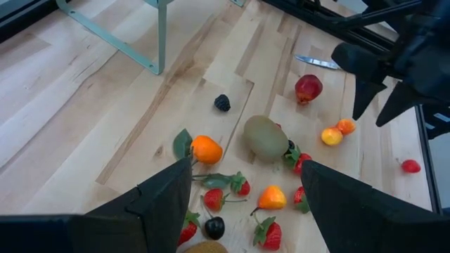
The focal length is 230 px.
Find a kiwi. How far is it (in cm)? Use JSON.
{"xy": [264, 136], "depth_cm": 32.0}
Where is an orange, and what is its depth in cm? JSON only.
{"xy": [207, 147], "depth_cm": 28.7}
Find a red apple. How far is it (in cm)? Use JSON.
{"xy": [308, 85], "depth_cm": 40.6}
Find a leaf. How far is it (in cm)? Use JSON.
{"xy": [183, 139], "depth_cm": 32.1}
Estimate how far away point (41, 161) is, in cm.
26.4
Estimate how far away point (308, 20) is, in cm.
57.1
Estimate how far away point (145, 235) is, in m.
0.061
